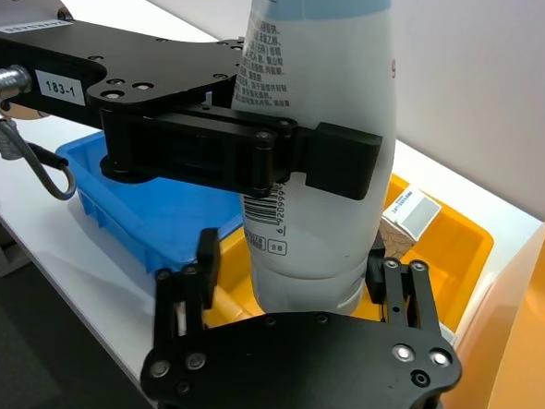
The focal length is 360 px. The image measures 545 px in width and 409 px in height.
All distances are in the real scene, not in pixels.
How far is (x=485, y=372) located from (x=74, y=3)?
2.992 ft

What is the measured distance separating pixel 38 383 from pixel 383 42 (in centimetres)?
107.3

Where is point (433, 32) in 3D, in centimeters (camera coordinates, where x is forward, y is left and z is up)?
(44.5, -20.3, 21.6)

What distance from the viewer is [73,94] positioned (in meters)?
0.13

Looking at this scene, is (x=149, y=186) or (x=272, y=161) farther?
(x=149, y=186)

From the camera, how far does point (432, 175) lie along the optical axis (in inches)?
19.57

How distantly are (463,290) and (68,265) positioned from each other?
34.9cm

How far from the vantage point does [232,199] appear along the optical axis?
0.42 metres

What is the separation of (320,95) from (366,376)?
7.8 centimetres

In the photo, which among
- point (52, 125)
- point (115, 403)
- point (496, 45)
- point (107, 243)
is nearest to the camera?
point (107, 243)

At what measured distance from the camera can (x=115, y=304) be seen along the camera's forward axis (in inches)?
12.29

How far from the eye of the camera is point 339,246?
12.0 centimetres

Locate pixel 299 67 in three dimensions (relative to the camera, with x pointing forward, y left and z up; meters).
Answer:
(0.087, -0.007, 0.033)

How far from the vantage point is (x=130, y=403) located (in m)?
0.87

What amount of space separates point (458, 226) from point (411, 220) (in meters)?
0.09

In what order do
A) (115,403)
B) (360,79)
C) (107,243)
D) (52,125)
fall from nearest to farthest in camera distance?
(360,79), (107,243), (52,125), (115,403)

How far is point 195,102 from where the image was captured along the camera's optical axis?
0.10 metres

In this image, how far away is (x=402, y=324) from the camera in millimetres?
130

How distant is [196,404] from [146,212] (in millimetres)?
309

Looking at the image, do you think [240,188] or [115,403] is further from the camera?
[115,403]

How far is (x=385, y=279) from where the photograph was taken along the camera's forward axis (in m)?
0.15

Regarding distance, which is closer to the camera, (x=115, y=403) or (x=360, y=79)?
(x=360, y=79)

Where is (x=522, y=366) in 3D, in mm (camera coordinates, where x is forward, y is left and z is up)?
(323, -225, -146)
